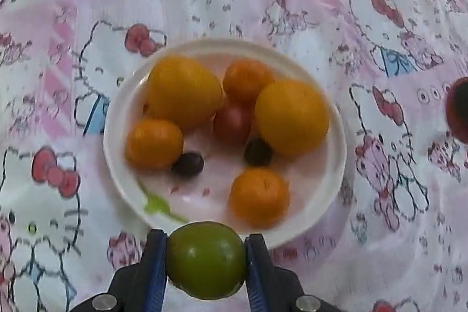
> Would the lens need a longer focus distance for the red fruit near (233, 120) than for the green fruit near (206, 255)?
Yes.
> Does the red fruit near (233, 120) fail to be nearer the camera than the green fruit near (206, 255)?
Yes.
